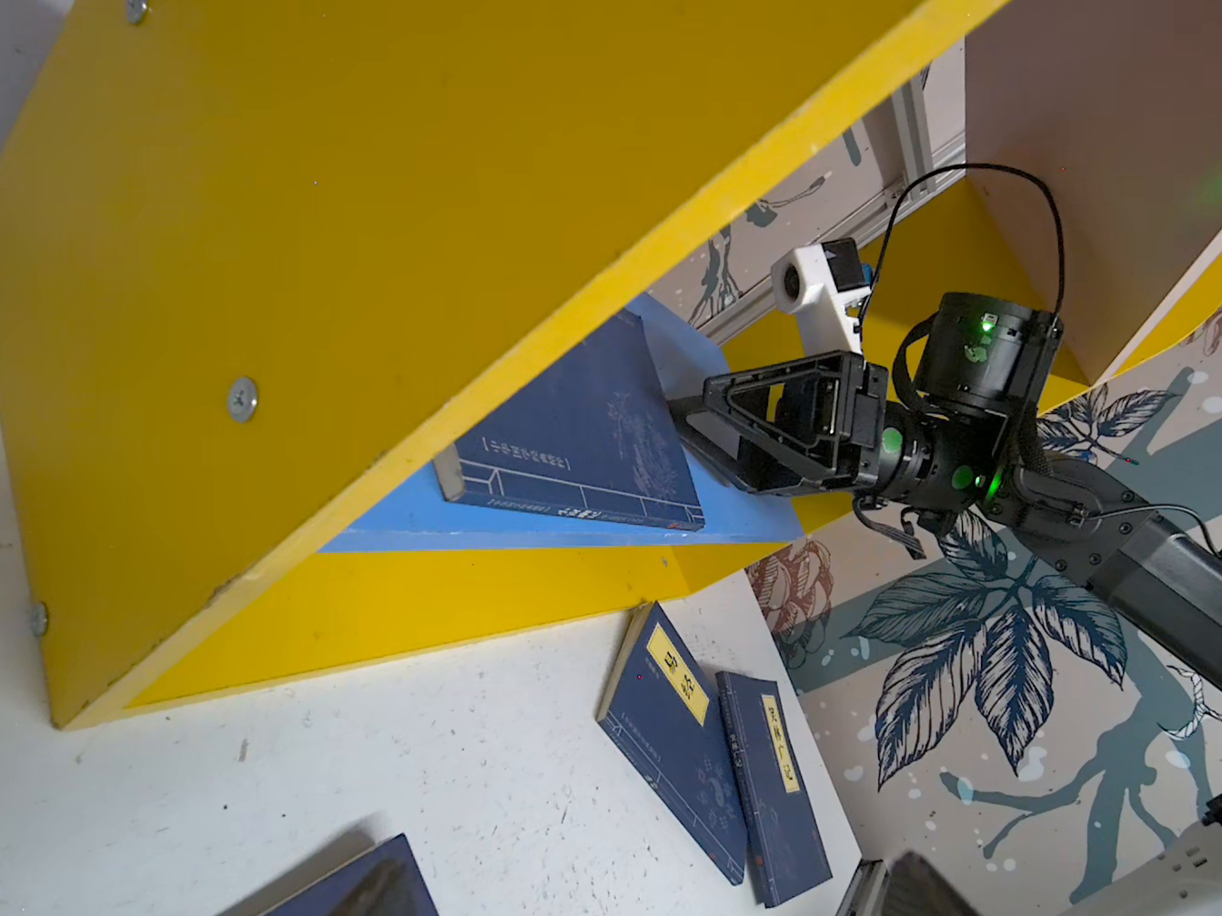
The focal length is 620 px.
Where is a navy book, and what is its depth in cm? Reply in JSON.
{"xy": [659, 714], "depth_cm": 49.1}
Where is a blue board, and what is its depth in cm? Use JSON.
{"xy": [416, 520], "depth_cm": 17.8}
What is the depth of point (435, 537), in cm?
18.5
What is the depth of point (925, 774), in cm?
78.3
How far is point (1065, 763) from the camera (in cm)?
70.6
